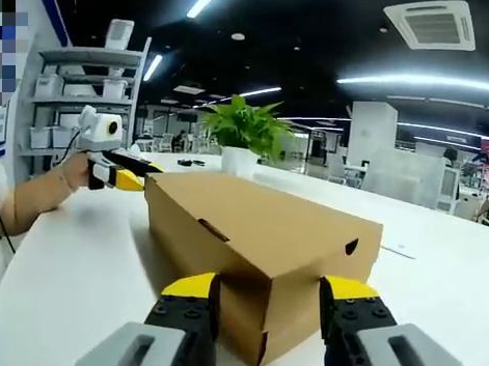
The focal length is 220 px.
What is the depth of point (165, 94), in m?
5.088
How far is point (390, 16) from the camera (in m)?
1.497
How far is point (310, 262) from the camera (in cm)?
11.1
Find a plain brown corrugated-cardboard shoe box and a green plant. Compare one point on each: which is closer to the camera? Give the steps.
Plain brown corrugated-cardboard shoe box: pixel (270, 242), depth ≈ 13.2 cm
Green plant: pixel (238, 123), depth ≈ 79.9 cm
Depths: 13.2 < 79.9
Answer: plain brown corrugated-cardboard shoe box
